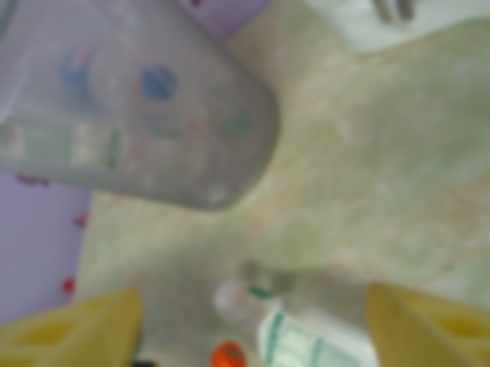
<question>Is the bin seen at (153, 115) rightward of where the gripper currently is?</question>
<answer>no</answer>
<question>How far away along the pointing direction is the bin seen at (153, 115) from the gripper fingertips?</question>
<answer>8.0 inches</answer>
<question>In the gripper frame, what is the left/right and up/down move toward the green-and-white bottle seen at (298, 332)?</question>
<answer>right by 1.4 inches / down by 4.7 inches</answer>
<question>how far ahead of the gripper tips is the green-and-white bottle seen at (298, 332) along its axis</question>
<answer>3.3 inches</answer>
